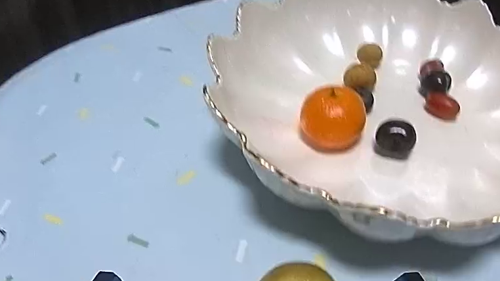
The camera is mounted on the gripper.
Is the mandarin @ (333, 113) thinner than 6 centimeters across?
Yes
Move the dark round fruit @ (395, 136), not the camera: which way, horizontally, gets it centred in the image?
Left
